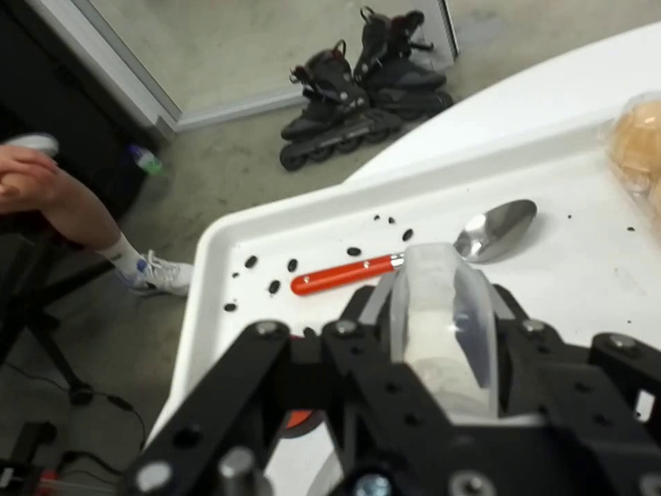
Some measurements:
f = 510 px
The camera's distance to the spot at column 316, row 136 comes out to 162 centimeters.
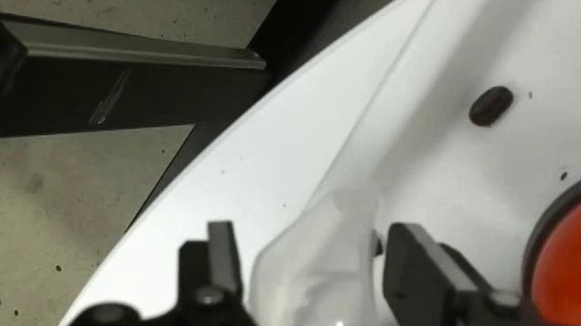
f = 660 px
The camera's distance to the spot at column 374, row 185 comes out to 19 centimeters.
